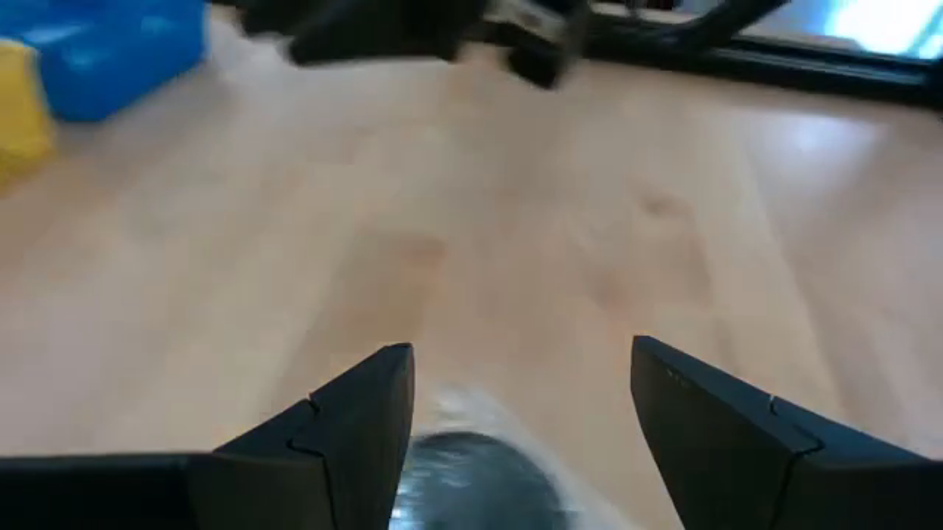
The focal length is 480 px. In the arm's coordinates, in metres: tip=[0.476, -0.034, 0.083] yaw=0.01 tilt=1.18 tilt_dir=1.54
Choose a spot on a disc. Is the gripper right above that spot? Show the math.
Disc: at (472, 479)
Going straight down, the gripper lands at: (485, 498)
Error right in the picture ~ -0.004 m
Error up in the picture ~ 0.007 m
Picture right, in the arm's axes = (cos(yaw), sin(yaw)) = (cos(0.01), sin(0.01)) = (1.000, 0.010)
Picture up, in the arm's axes = (-sin(yaw), cos(yaw)) = (-0.010, 1.000)
Move = error right * picture right + error up * picture up = -0.004 * (1.000, 0.010) + 0.007 * (-0.010, 1.000) = (-0.004, 0.007) m
New position = tip + move = (0.476, -0.034) + (-0.004, 0.007) = (0.472, -0.027) m
Distance to move = sqrt((-0.004)**2 + 0.007**2) = 0.008 m
Lined up (within 0.02 m)? 0.008 < 0.02, so yes
